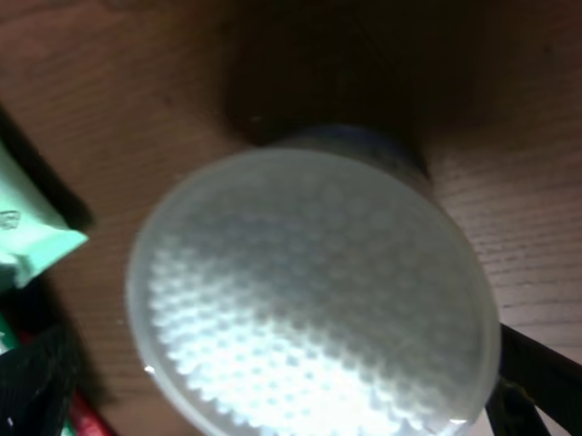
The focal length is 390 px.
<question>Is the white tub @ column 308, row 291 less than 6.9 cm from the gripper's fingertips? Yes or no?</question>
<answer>Yes.</answer>
